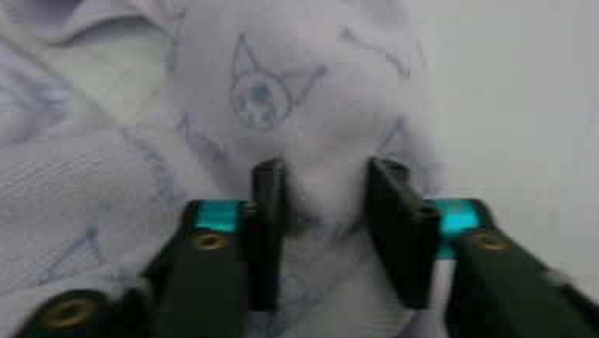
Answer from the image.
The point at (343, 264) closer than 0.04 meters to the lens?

No.

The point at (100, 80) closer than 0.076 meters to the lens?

No.

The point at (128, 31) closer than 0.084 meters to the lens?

No.

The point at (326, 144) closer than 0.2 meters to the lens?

Yes.

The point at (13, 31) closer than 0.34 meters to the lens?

Yes.

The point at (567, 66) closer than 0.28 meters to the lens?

Yes.

